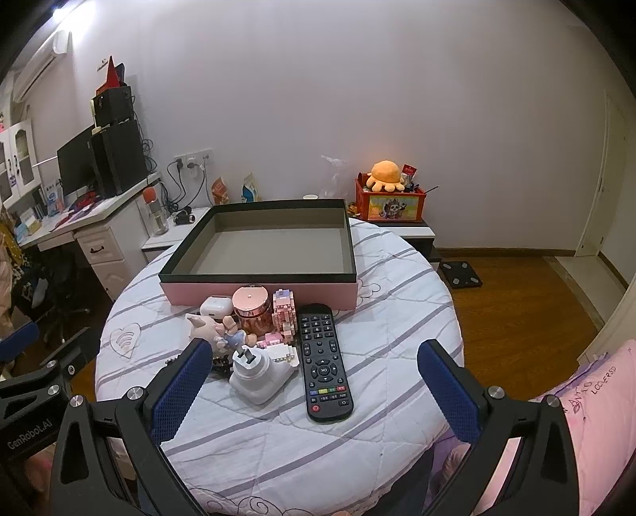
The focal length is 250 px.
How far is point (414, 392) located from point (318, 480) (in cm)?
13.3

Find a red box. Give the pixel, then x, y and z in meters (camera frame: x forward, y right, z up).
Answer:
(388, 195), at (1.084, 0.354, 0.366)

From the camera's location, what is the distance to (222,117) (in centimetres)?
103.5

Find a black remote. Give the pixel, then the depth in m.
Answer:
(324, 359), 0.253 m

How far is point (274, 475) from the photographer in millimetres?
162

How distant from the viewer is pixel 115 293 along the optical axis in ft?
3.45

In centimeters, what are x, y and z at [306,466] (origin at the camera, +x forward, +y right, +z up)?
(16.9, -0.6, -17.5)

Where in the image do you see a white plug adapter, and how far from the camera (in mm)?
(258, 375), 214 mm

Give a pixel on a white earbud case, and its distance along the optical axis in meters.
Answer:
(215, 308), 0.290 meters

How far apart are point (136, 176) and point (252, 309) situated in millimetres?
1281

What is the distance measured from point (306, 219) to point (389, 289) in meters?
0.24

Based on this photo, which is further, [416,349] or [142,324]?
[142,324]

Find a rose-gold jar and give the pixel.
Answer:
(251, 310)

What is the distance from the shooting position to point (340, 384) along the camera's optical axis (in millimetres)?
230

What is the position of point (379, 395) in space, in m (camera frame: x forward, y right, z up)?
(0.224, 0.069, -0.127)

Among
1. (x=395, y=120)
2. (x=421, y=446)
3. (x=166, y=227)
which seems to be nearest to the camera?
(x=421, y=446)

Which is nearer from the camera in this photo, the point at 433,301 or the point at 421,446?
the point at 421,446

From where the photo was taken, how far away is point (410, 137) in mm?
1103

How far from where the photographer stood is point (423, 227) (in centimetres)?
113.7

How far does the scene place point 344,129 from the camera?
3.589 feet

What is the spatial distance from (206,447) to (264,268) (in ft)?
0.93

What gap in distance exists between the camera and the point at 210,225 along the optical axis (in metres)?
0.48

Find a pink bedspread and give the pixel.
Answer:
(576, 417)
